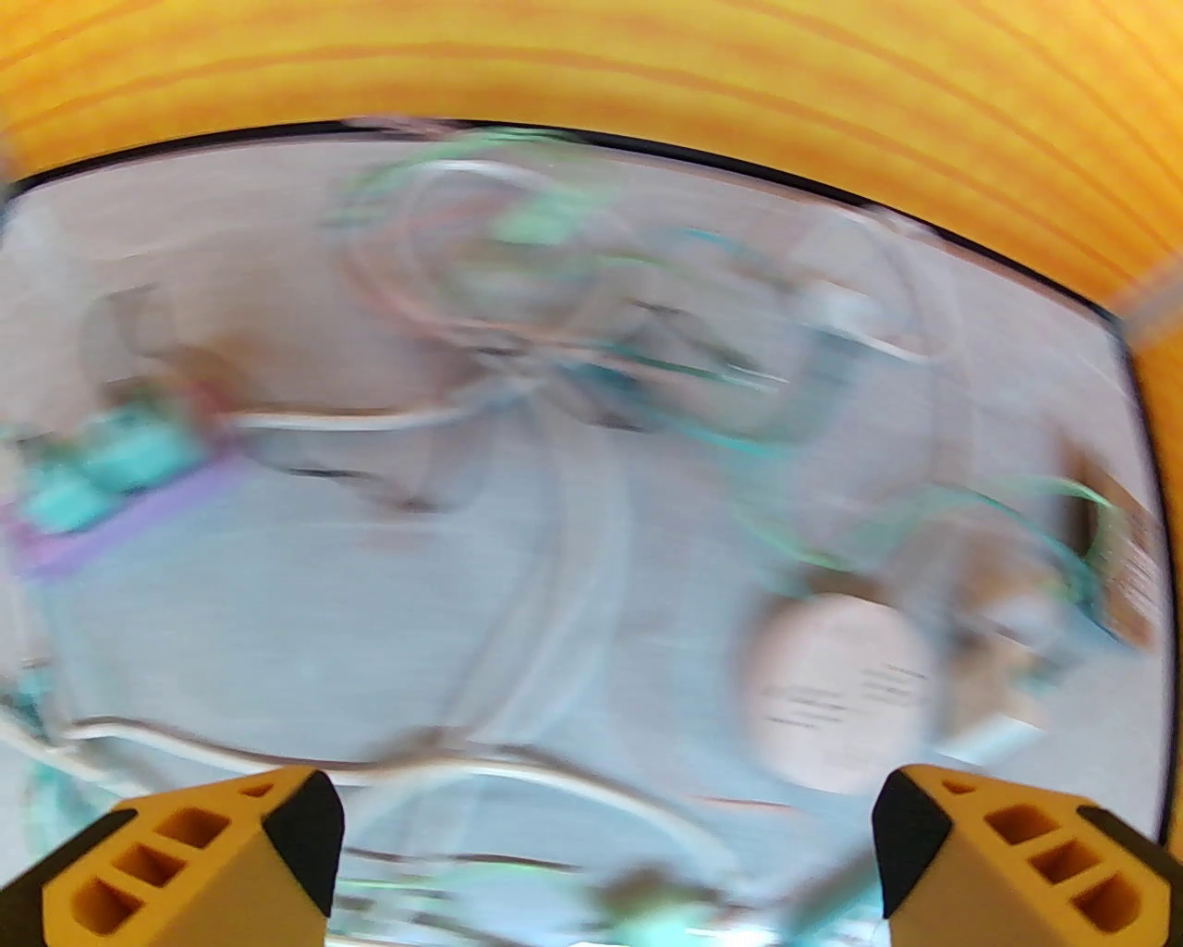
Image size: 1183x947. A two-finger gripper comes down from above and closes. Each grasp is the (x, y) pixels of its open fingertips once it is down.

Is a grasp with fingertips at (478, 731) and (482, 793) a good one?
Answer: Yes

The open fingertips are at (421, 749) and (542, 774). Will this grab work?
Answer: No

